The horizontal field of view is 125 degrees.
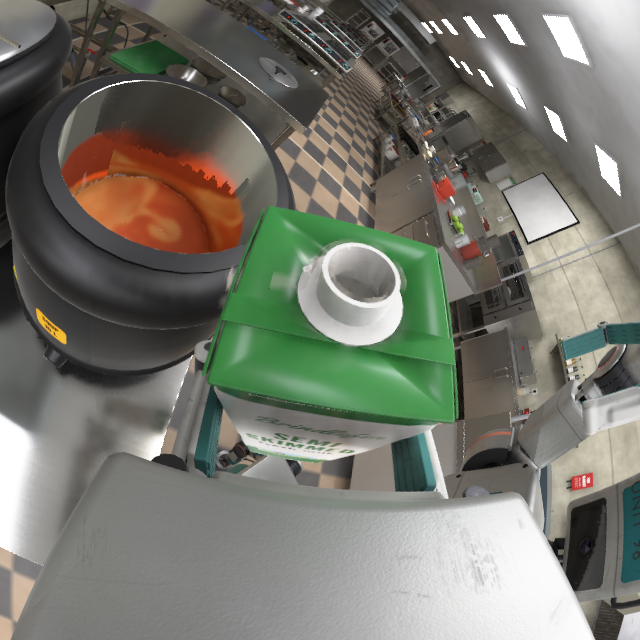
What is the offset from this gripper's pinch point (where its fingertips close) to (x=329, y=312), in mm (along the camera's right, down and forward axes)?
(6, -19, -95)

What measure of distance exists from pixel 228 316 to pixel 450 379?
6.3 cm

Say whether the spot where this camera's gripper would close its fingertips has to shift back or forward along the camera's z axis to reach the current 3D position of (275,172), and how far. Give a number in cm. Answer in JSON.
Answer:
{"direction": "forward", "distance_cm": 12.4}

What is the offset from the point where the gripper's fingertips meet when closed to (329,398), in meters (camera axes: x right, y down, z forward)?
(0.006, 0.002, -0.104)

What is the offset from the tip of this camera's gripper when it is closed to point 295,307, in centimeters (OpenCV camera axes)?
(-0.3, -2.0, -9.4)

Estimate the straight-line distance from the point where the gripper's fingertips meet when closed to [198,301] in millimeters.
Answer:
97

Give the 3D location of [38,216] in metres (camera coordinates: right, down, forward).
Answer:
(-0.185, -0.068, 0.120)

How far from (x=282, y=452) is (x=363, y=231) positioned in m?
0.150

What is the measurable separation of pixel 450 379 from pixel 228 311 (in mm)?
64

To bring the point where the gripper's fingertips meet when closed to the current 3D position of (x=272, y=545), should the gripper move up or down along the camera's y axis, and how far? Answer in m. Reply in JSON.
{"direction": "down", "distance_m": 0.018}

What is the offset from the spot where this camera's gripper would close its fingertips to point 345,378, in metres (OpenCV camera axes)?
(0.010, -0.003, -0.101)

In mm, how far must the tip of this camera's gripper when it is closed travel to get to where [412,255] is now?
91

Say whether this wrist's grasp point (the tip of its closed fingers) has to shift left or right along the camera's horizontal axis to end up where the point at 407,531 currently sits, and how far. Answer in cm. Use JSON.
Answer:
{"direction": "right", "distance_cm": 2.0}

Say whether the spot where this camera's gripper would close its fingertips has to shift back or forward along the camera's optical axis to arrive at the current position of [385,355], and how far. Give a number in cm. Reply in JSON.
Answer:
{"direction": "back", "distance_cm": 9.5}

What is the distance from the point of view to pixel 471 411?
10.250ft

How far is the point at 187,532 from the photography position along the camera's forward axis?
0.034 meters

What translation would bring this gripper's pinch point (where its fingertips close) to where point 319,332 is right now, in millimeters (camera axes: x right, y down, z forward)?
(4, -14, -96)

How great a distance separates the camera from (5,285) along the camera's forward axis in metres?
0.255

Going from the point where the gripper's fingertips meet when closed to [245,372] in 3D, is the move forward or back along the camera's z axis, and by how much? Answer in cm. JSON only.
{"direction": "back", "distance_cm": 10.5}

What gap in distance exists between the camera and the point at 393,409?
6.9 centimetres
